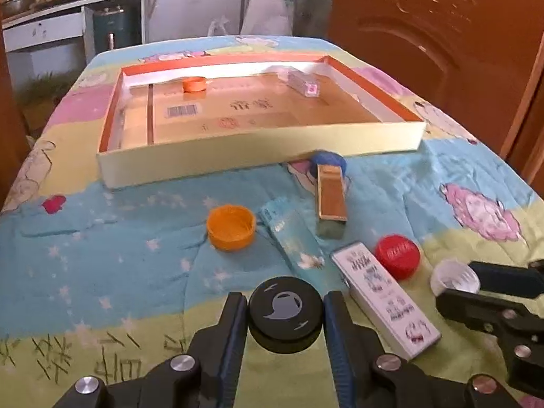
[request] Would the black round cap at pixel column 285, row 307 lead if the orange cap at pixel column 230, row 224 and the black round cap at pixel column 285, row 307 got reeled in toward the camera together?
[reply] yes
[request] Compared with the orange cap at pixel column 230, row 224, does the black round cap at pixel column 285, row 307 have more room between it and the photo's top edge?
[reply] yes
